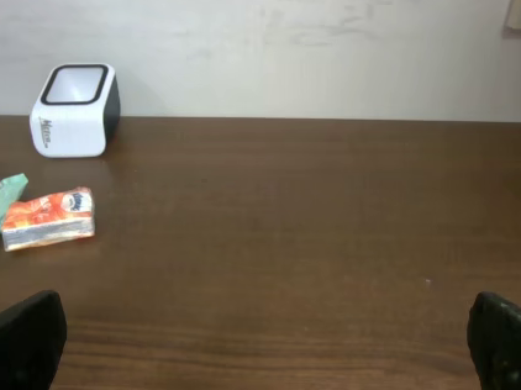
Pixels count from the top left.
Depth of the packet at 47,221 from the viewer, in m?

about 0.355 m

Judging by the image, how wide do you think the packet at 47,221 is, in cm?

about 4.7 cm

